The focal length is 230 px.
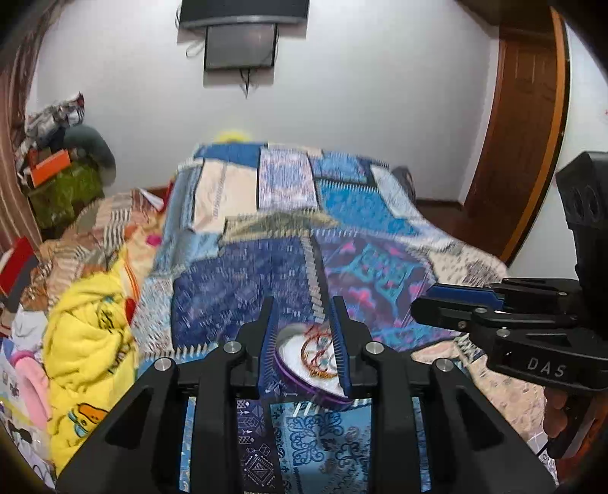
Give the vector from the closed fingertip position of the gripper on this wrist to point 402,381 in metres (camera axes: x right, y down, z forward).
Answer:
(0.031, 0.009, -0.070)

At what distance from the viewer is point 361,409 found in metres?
0.18

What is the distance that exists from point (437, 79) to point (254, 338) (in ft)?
6.50

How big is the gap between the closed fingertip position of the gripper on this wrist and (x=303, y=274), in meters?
0.19

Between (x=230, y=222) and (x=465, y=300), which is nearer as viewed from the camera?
(x=465, y=300)

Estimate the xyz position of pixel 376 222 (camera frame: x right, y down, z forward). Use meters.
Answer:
(0.189, -0.060, 0.599)

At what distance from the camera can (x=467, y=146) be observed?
162.0 cm

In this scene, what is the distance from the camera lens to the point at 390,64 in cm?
113.0

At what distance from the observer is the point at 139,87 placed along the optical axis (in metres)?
0.90

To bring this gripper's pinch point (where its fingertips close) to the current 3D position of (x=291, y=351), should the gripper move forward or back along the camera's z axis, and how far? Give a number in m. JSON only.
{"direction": "forward", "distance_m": 0.082}

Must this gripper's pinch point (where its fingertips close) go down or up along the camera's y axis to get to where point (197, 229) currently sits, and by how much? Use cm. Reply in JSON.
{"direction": "up", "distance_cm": 6.7}

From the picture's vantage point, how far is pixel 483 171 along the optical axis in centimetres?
159.4

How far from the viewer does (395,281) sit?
325 mm

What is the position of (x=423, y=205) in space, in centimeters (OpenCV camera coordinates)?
(108.2, -36.6, 192.0)

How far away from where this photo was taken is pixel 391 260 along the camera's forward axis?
0.36m

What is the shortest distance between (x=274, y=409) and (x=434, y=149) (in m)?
2.02

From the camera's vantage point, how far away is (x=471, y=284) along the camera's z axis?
12.90 inches

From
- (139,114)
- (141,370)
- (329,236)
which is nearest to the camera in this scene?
(141,370)

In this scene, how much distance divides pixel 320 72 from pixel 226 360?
151.9 cm

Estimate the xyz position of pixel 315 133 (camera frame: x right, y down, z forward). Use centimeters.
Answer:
(6.6, -71.5, 138.5)

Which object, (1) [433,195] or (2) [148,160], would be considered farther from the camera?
(1) [433,195]

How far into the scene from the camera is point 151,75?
0.88m

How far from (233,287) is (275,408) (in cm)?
16.1

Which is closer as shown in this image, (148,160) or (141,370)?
(141,370)

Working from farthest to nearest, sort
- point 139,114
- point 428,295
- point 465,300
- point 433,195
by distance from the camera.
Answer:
point 433,195 → point 139,114 → point 428,295 → point 465,300

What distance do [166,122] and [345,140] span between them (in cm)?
118.0

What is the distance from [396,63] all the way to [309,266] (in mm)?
1598
